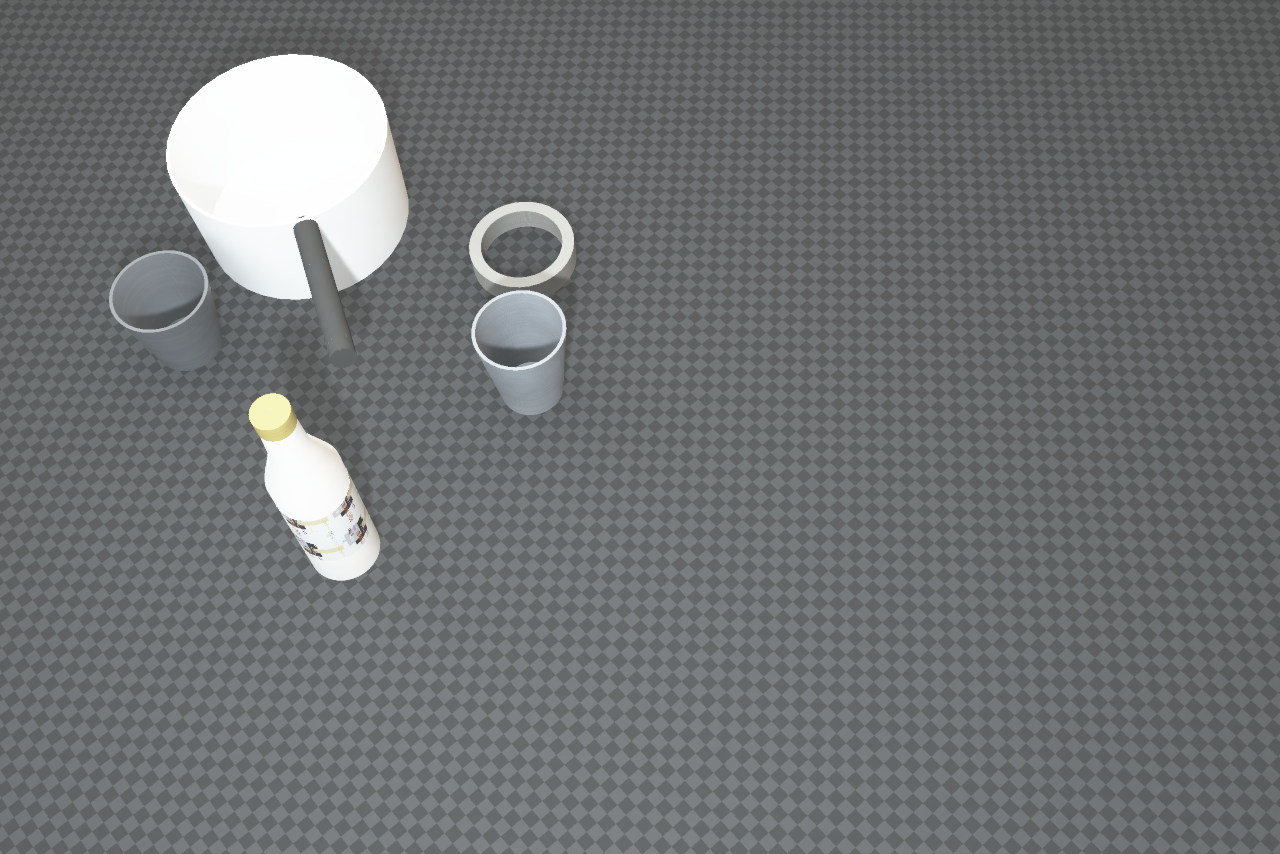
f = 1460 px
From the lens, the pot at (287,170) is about 1.43 m away.
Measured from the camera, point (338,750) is 1.15 m away.
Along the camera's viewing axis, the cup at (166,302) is 1.33 m out.
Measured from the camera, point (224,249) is 1.32 m away.
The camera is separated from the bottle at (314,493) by 1.09 m.
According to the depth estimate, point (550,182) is 1.41 m from the camera.
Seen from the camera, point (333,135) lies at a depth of 1.45 m.
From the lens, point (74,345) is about 1.35 m away.
